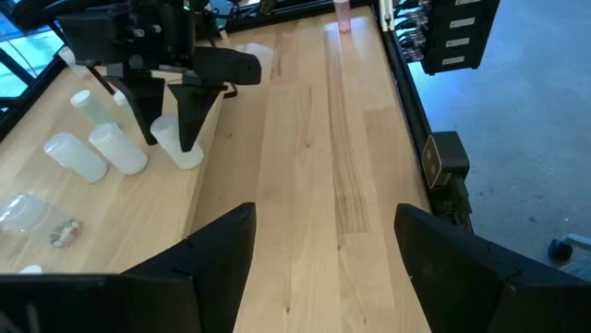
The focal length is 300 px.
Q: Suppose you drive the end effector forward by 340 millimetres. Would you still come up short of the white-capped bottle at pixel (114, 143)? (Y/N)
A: N.
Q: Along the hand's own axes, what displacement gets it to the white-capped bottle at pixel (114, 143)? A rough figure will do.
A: Shift 215 millimetres to the left, 30 millimetres down and 220 millimetres forward.
